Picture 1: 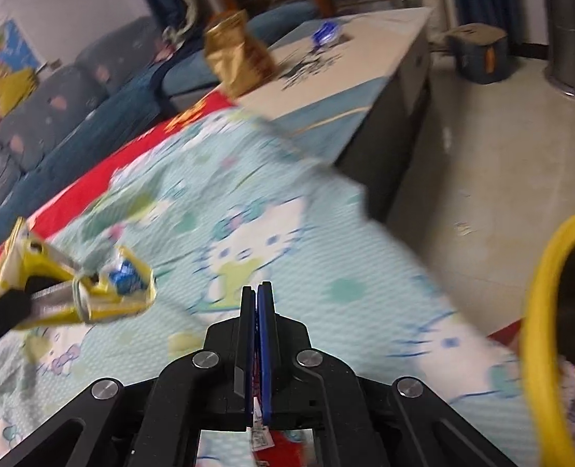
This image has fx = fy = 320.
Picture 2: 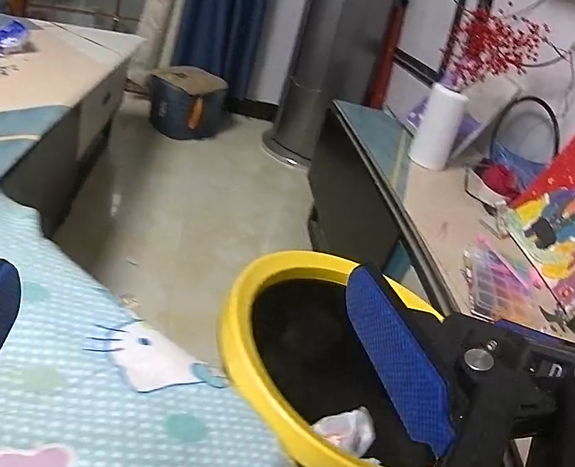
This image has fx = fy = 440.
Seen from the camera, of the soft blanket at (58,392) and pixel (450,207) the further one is pixel (450,207).
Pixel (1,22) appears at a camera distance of 1.16 m.
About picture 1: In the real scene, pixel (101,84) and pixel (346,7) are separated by 2.09 m, point to point.
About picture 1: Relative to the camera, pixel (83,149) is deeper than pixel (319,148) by 1.03 m.
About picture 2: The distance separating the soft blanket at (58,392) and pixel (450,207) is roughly 0.84 m.
